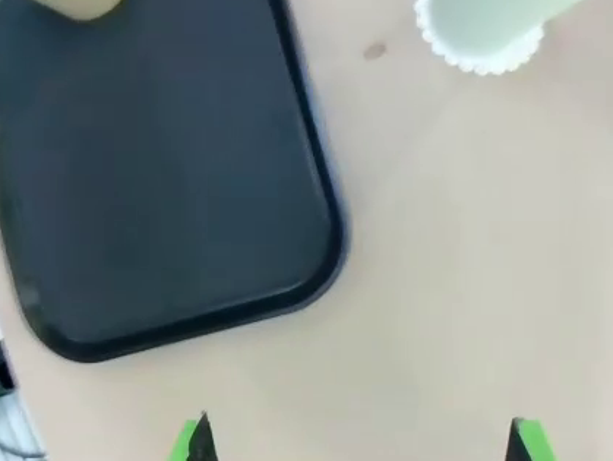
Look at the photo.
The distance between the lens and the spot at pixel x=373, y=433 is 378 millimetres.
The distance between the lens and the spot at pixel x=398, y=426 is 377 millimetres.
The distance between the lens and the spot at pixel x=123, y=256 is 380 millimetres.
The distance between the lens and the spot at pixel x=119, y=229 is 379 millimetres.
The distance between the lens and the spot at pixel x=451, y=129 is 365 millimetres.
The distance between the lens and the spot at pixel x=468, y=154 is 365 millimetres.
